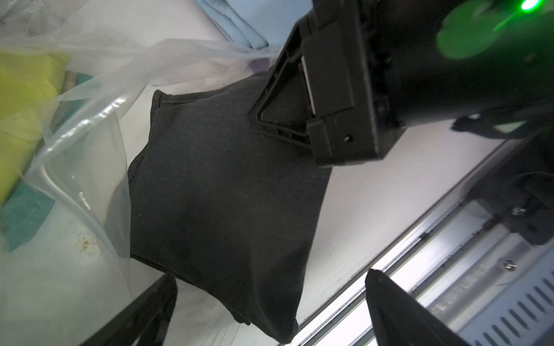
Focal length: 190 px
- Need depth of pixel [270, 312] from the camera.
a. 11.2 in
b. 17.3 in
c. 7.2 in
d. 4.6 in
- c
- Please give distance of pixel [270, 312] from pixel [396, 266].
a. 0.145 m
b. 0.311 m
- a
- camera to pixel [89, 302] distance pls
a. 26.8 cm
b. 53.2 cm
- a
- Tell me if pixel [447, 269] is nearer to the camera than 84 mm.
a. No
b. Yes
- a
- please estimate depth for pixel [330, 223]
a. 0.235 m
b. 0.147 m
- a
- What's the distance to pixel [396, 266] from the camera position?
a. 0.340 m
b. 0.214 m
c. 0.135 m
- b
